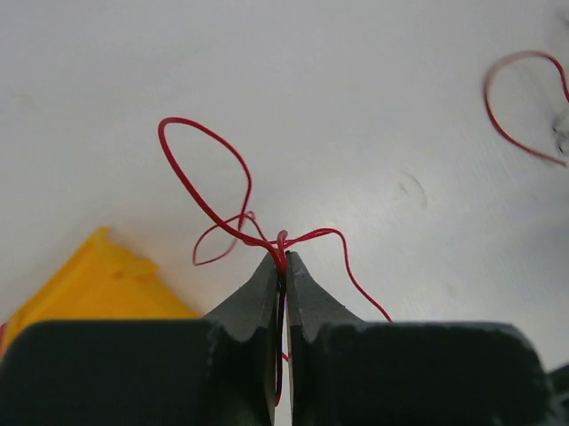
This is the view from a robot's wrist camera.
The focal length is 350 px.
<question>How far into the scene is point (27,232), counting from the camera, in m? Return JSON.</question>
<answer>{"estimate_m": 0.350}</answer>
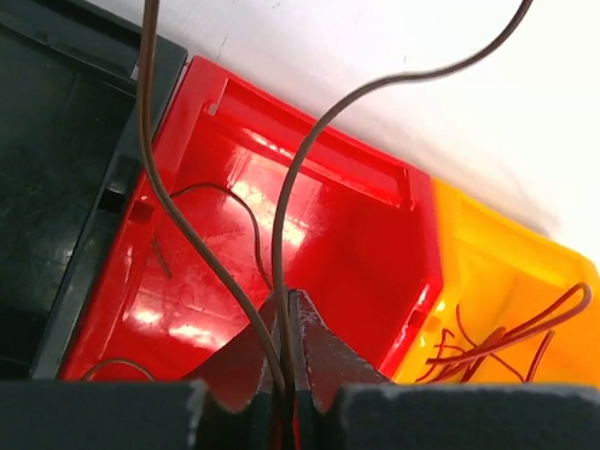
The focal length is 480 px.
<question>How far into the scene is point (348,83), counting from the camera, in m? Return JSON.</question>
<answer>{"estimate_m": 0.238}</answer>
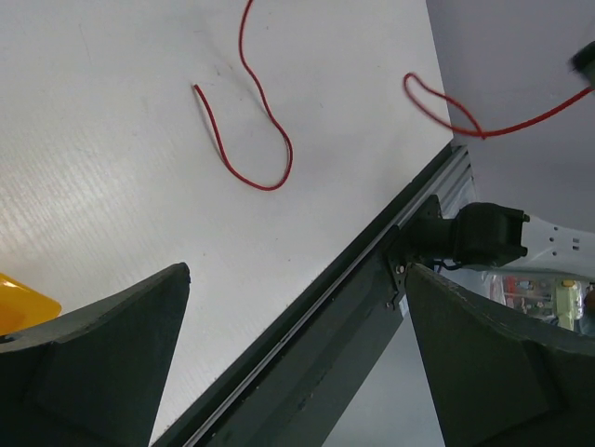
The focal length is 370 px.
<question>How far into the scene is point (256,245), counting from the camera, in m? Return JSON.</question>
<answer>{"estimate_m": 0.351}</answer>
